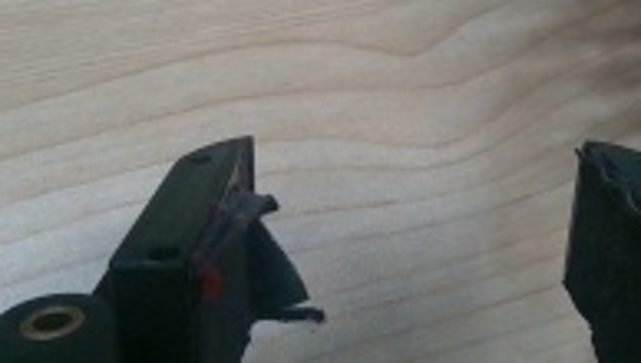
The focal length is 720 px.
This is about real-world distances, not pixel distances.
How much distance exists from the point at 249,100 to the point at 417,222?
4.5 cm

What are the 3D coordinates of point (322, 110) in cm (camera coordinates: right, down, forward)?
(0.1, -1.5, 15.4)

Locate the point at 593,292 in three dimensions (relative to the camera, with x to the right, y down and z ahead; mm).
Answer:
(37, 15, 95)

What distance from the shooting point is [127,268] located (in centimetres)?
7.3

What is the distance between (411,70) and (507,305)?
0.057 meters

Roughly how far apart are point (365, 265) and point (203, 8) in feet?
0.243

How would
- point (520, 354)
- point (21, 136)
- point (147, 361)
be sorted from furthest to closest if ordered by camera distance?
point (21, 136) > point (520, 354) > point (147, 361)

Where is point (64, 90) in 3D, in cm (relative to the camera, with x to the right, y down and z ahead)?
(-5.4, -1.9, 15.5)

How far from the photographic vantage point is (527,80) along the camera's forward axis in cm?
16.0

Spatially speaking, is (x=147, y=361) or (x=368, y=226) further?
(x=368, y=226)

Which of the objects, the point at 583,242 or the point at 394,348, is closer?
the point at 583,242

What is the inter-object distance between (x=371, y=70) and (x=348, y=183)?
0.030m

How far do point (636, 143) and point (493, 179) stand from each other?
3.4 centimetres

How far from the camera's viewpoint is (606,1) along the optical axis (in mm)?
173

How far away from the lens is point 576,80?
16.0cm

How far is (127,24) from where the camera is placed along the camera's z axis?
0.541 ft

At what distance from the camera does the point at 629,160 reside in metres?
0.095

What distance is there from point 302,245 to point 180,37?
0.059 meters

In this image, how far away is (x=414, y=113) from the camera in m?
0.154

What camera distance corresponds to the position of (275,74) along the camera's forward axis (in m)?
0.159

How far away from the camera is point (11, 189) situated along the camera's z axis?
142mm

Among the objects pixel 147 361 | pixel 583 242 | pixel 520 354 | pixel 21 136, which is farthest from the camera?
pixel 21 136

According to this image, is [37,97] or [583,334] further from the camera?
[37,97]
